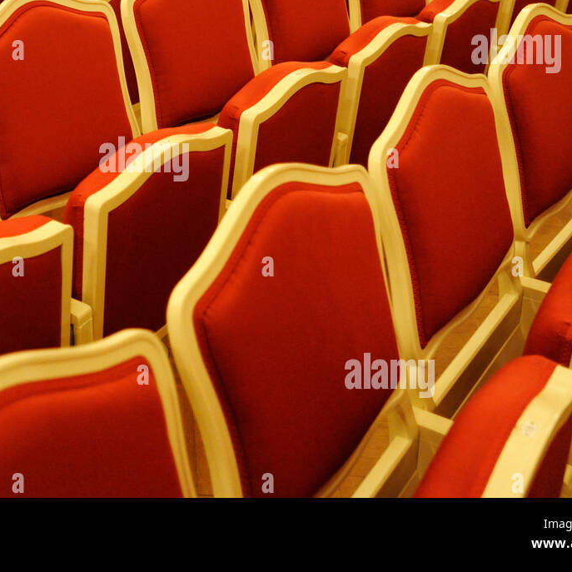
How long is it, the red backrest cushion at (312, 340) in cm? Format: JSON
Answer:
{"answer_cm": 43}
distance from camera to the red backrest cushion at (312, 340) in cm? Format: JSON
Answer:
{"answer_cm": 147}
